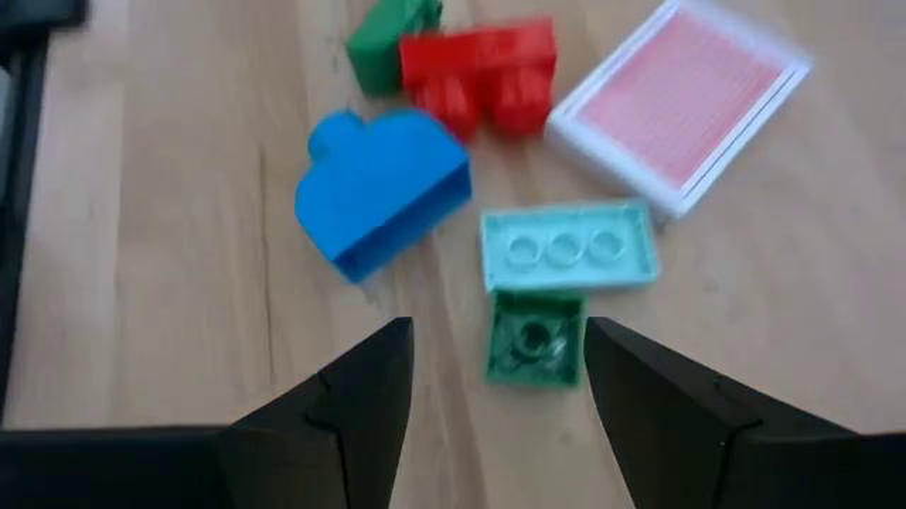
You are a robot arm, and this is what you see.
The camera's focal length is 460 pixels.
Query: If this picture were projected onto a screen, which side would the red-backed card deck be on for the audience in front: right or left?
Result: Right
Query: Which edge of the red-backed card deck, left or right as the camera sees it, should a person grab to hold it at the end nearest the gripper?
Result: Left
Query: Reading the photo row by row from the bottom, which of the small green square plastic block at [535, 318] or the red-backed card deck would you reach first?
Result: The small green square plastic block
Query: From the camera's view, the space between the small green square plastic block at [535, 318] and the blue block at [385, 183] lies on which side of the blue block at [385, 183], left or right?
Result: Right
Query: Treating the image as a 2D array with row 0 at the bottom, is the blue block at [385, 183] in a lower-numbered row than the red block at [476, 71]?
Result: Yes
